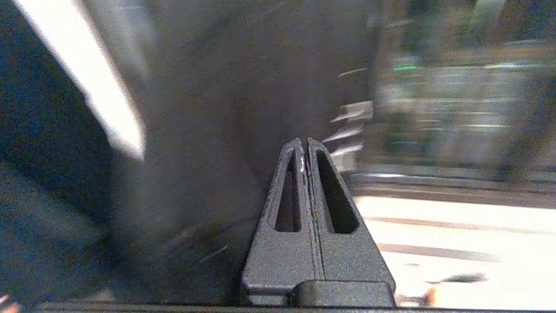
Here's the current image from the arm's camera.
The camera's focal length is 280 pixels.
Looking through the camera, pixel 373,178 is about 4.2 ft away.
